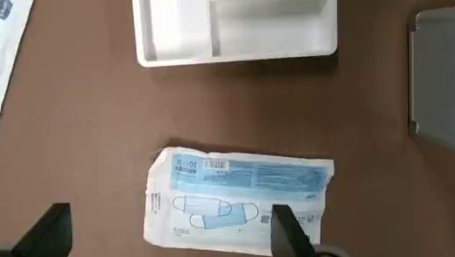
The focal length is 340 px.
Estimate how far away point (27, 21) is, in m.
0.426
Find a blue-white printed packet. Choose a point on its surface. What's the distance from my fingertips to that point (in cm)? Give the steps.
Where the fingertips would meet: at (173, 209), depth ≈ 15.6 cm
Blue-white printed packet: at (208, 201), depth ≈ 44.6 cm
Forward = object depth − fingertip depth = 44.6 − 15.6 = 29.0 cm
Right of the fingertips ≈ 3.1 cm
Down from the fingertips ≈ 8.4 cm
Straight-line distance = √(forward² + right² + down²) = √(29.0² + 3.1² + 8.4²) = 30.4 cm
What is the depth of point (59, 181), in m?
0.459
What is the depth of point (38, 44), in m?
0.431
